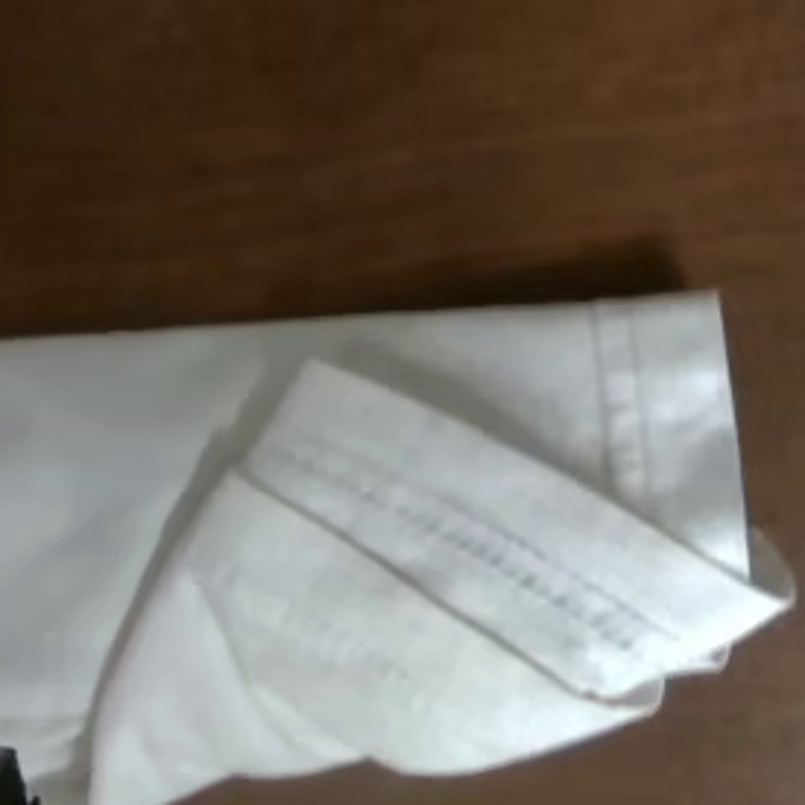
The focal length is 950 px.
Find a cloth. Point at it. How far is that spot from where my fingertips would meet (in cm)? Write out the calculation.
Where the fingertips would meet: at (472, 802), depth ~ 9.5 cm
Cloth: at (185, 557), depth ~ 16.1 cm
Ahead = object depth - fingertip depth = 16.1 - 9.5 = 6.6 cm
Right of the fingertips ~ -4.9 cm
Down from the fingertips ~ -1.7 cm
Distance = sqrt(ahead**2 + right**2 + down**2) = sqrt(6.6**2 + (-4.9)**2 + (-1.7)**2) = 8.4 cm
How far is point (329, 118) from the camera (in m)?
0.17
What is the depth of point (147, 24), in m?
0.17
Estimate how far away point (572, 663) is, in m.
0.15
